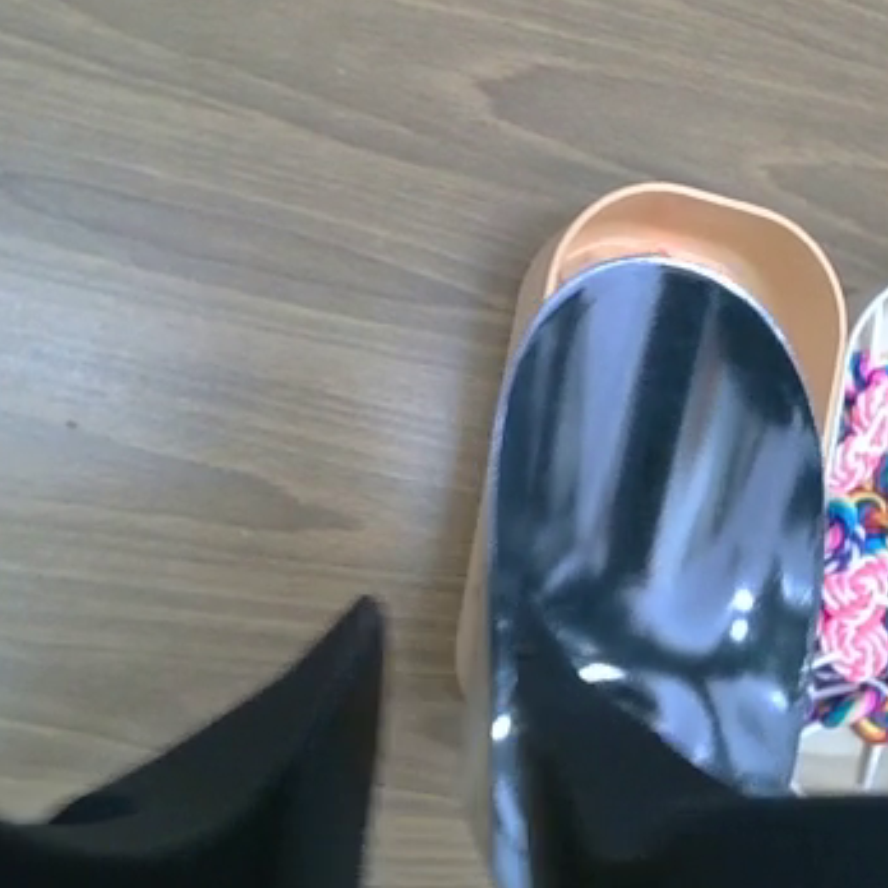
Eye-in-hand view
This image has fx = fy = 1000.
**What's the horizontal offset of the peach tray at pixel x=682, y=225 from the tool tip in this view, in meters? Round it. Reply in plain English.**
Relative to the jaws, the side-to-side position of the peach tray at pixel x=682, y=225 is 0.07 m to the right.

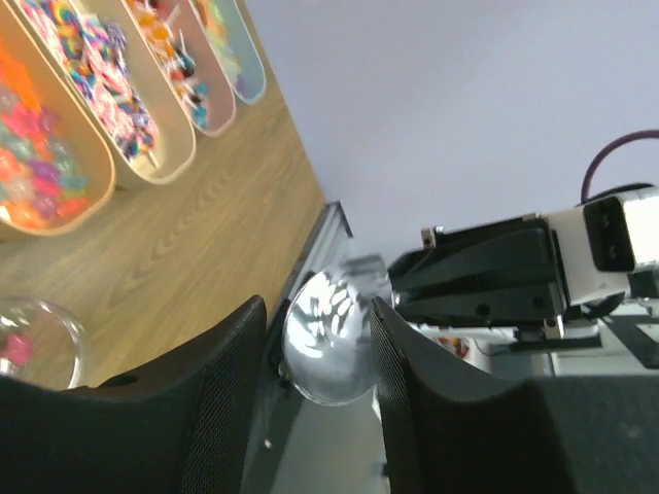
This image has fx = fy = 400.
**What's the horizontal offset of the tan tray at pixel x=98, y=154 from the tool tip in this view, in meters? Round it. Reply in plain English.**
Relative to the jaws, the side-to-side position of the tan tray at pixel x=98, y=154 is 0.18 m to the left.

